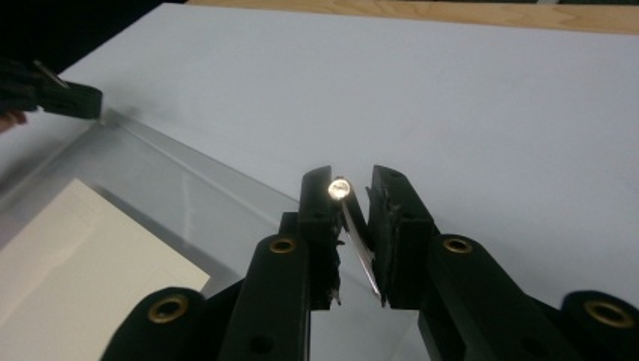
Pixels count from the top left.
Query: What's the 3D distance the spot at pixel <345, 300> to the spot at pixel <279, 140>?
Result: I get 12.8 cm.
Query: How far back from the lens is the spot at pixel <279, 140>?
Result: About 24.0 cm.
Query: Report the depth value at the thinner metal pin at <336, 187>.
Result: The thinner metal pin at <336, 187> sits about 9.3 cm away.
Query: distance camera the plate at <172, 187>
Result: It's 24.0 cm away.
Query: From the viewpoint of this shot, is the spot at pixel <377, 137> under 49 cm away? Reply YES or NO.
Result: YES
